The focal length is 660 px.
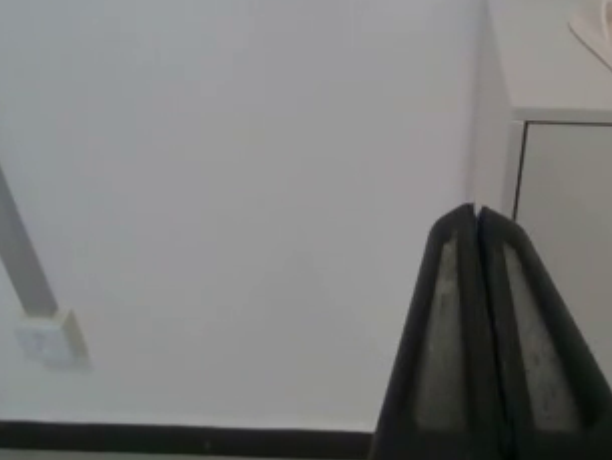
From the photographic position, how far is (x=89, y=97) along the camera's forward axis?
0.718 meters

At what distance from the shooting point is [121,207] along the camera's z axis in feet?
2.576

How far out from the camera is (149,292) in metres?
0.849

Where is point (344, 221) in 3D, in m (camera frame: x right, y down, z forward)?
(0.046, -0.009, 0.750)

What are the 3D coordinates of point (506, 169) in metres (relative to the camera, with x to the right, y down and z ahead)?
(0.125, -0.038, 0.395)

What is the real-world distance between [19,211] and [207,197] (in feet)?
0.723

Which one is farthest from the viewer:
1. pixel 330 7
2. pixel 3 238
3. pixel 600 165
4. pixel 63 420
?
pixel 63 420

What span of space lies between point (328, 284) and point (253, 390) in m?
0.221

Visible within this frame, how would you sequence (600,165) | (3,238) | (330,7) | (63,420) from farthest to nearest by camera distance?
(63,420)
(3,238)
(330,7)
(600,165)

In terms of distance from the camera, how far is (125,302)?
863 millimetres

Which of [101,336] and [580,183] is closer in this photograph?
[580,183]

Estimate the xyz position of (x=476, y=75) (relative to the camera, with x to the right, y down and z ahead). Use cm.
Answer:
(16.9, -15.4, 63.4)

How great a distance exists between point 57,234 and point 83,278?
6.6cm

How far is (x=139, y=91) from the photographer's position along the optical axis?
2.315 feet

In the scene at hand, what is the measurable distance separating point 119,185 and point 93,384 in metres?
0.335

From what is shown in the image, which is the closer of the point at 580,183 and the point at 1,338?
the point at 580,183

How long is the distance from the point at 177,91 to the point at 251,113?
7.6 cm

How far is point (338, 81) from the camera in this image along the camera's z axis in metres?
0.666

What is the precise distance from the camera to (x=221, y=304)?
844 millimetres

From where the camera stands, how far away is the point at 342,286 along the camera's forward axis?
802 millimetres

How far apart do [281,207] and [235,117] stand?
113 mm

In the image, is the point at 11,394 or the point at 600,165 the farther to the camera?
the point at 11,394

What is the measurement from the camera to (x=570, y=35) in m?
0.470
